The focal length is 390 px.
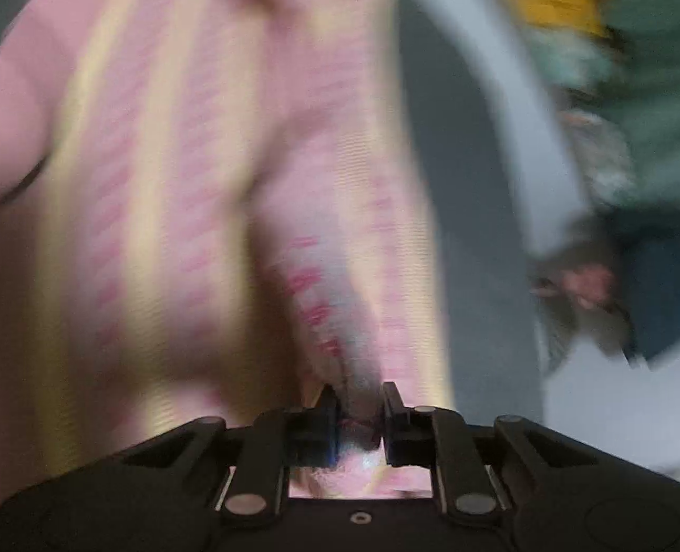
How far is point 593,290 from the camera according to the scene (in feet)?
3.898

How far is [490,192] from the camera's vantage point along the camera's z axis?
54.3 cm

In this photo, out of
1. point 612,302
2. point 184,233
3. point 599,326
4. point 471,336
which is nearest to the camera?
point 184,233

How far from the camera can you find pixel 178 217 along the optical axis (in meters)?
0.150

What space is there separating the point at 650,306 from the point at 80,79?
56.83 inches

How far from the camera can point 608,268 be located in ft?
4.023

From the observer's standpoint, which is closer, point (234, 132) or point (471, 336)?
point (234, 132)

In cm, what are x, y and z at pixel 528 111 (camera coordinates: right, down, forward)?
(47.2, -43.1, 85.3)

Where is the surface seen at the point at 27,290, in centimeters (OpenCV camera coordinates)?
(-12.0, 0.3, 11.4)

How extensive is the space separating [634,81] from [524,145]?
0.772 m

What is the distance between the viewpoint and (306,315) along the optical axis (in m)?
0.148

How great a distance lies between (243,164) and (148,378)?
10.0cm

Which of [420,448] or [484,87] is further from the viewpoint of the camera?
[484,87]

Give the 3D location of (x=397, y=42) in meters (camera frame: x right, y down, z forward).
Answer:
(0.069, -0.305, 0.440)

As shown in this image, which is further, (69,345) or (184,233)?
(184,233)

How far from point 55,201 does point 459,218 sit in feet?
1.278

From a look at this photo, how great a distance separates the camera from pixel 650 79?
1.036m

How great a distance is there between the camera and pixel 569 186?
109.1 cm

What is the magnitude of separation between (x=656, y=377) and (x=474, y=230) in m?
1.405

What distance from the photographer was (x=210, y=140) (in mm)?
165

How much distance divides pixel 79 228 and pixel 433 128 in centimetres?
41.0

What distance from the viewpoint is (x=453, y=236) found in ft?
1.312

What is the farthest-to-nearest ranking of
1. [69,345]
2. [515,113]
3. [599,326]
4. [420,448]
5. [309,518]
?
1. [599,326]
2. [515,113]
3. [69,345]
4. [420,448]
5. [309,518]
